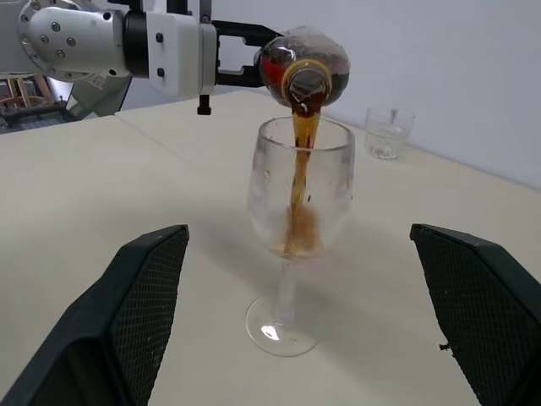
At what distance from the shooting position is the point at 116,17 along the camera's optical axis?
0.227 metres

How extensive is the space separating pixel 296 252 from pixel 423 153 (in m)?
0.534

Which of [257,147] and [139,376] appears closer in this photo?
[139,376]

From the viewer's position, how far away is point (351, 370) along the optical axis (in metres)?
0.262

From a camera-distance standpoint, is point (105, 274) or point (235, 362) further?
point (235, 362)

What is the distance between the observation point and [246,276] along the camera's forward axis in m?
0.341

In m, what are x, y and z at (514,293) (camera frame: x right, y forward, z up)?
(0.048, 0.063, -0.017)

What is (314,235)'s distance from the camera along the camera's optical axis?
0.687 feet

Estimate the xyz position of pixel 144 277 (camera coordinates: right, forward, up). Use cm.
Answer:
(-2.5, 7.1, -1.6)

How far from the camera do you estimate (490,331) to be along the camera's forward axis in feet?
0.222

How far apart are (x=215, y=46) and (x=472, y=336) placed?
196 millimetres

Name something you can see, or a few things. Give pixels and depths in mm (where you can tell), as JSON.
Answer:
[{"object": "drink", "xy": [302, 161], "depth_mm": 181}, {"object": "wine glass", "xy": [298, 225]}]

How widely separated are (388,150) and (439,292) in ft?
1.826

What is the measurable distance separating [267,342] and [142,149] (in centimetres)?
42.3

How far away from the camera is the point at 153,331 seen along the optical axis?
7.4cm

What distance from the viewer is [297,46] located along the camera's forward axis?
0.206 m

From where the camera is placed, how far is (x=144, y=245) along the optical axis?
0.077m

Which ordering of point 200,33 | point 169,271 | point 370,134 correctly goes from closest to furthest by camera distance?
point 169,271 → point 200,33 → point 370,134
